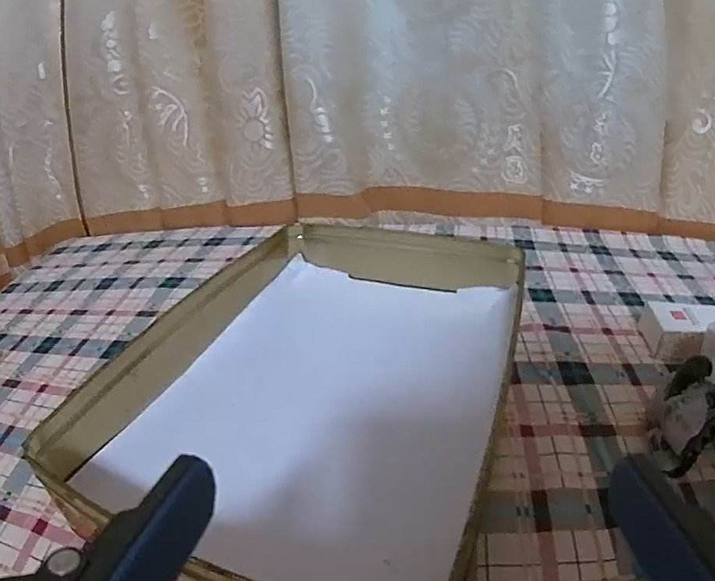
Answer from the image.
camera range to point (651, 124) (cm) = 43.6
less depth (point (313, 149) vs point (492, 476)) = point (492, 476)
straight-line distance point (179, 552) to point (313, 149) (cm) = 47.6
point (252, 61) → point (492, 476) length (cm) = 45.9
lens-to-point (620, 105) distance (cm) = 43.5
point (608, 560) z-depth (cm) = 16.1
